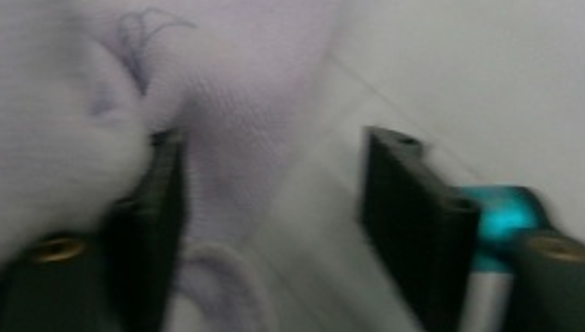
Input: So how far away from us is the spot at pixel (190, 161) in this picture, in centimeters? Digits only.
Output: 10.3
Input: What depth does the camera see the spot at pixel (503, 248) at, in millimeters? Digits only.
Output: 72
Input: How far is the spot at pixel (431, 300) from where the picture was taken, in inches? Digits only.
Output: 2.8
